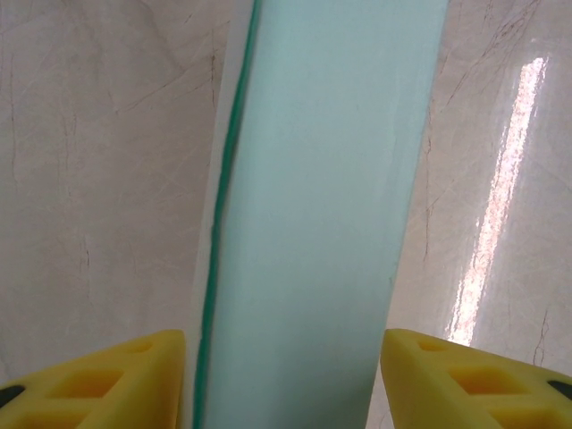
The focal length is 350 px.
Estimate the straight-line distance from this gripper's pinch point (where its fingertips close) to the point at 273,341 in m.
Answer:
0.032

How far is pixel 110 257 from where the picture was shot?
0.191m

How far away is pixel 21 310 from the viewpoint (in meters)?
0.199

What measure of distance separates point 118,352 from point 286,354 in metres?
0.039

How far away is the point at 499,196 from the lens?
0.549 feet

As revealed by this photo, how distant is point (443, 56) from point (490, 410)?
157mm

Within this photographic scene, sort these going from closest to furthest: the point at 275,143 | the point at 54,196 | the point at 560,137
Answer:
the point at 275,143 → the point at 560,137 → the point at 54,196

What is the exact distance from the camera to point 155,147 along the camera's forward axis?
18.2cm

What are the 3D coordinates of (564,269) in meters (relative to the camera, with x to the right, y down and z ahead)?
(0.136, 0.026, 0.167)

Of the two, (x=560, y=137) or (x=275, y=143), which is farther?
(x=560, y=137)

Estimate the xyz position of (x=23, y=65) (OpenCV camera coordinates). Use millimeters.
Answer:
(-137, -80, 186)

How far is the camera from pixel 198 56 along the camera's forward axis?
17.6cm

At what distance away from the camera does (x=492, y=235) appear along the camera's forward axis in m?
0.169

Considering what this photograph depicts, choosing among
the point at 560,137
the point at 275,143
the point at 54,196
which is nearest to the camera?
the point at 275,143

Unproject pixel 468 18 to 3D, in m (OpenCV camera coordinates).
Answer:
(0.087, -0.092, 0.161)

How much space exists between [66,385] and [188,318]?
4.91 inches

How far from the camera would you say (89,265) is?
0.631ft

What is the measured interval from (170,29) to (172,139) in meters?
0.055

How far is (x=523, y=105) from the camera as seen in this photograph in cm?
16.2

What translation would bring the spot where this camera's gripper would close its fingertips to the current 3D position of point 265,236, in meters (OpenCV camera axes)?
(-0.003, -0.032, -0.033)

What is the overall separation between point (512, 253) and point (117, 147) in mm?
207

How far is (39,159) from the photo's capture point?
190mm

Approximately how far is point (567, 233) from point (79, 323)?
258 mm

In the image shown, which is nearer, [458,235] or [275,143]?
[275,143]

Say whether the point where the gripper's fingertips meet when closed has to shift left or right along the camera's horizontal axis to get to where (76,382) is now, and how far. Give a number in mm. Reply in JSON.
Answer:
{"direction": "left", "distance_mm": 42}

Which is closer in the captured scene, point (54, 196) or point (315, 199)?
point (315, 199)

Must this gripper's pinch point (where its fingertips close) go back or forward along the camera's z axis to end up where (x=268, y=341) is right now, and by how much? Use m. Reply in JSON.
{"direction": "back", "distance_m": 0.030}
